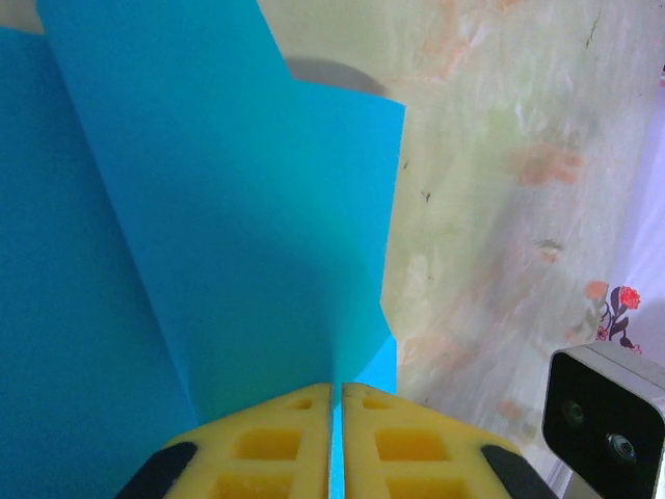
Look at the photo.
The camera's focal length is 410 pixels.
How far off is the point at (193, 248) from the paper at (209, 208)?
approx. 7 mm
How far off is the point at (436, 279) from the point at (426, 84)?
approx. 63 mm
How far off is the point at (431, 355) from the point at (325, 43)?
approx. 112 mm
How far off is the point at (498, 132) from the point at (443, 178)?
approx. 43 mm
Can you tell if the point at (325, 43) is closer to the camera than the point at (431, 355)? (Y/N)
Y
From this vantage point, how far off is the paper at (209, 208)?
approx. 63 mm
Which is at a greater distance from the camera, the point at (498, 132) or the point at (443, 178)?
the point at (498, 132)
